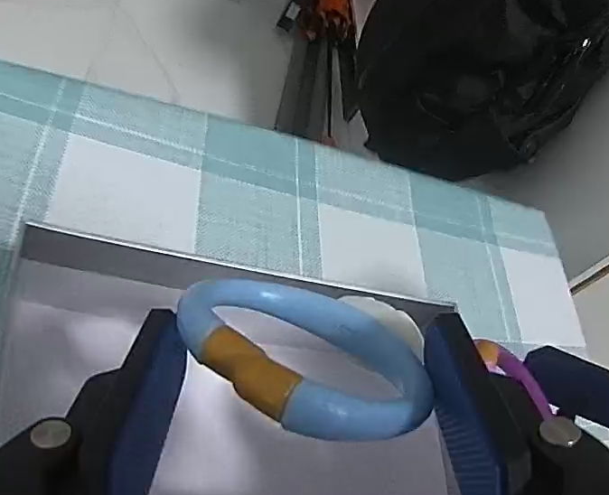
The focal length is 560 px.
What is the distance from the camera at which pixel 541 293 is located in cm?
37.5

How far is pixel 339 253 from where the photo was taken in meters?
0.311

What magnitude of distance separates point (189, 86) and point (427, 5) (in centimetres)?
51.5

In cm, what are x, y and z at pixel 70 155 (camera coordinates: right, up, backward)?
(-11.7, 4.4, -25.7)

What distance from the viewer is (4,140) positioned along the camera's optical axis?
241 millimetres

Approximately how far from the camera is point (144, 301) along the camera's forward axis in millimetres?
213

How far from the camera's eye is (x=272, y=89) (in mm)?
1011

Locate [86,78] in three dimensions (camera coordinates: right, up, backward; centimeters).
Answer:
(-35.5, 26.9, -82.3)

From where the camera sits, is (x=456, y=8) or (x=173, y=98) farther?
(x=173, y=98)

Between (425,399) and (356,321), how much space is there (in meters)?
0.024

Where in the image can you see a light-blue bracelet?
(349, 411)

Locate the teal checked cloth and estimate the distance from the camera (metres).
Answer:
[123, 154], 0.274 metres

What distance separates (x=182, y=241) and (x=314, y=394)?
0.175 meters

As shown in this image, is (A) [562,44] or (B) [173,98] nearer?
(A) [562,44]

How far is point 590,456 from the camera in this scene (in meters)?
0.071

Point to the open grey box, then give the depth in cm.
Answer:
[87, 271], 19.3 cm

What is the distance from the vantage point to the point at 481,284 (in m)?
0.351

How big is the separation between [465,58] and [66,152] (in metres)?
0.368

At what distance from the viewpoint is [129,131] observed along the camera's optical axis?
11.13 inches

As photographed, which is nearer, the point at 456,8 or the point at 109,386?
the point at 109,386
